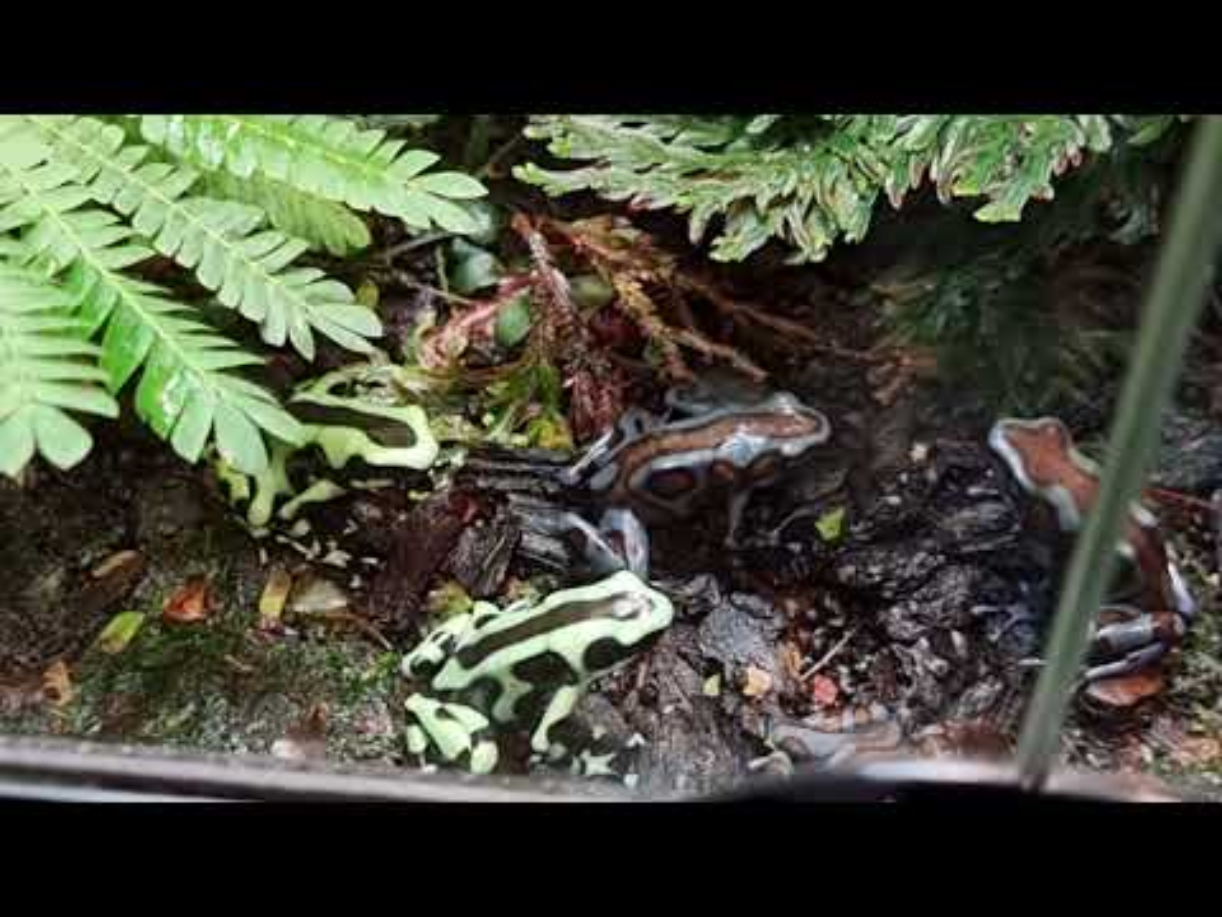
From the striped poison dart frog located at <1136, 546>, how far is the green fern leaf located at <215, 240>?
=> 142 millimetres
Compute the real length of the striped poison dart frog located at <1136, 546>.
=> 38 millimetres
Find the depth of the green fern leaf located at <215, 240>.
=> 325 millimetres
